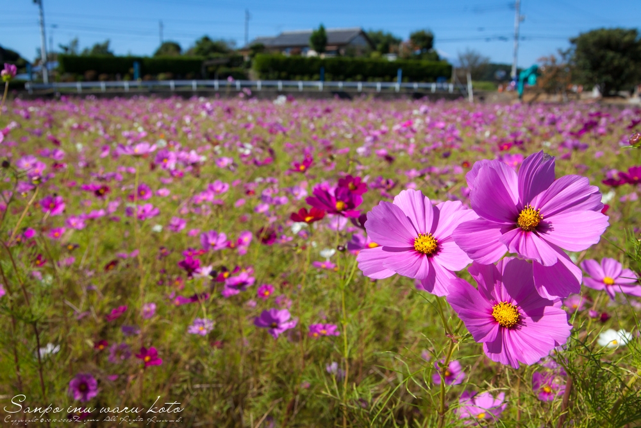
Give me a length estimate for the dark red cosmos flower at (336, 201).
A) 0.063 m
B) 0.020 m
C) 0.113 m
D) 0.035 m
A) 0.063 m
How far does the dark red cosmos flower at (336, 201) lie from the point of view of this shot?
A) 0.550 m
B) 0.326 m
A) 0.550 m
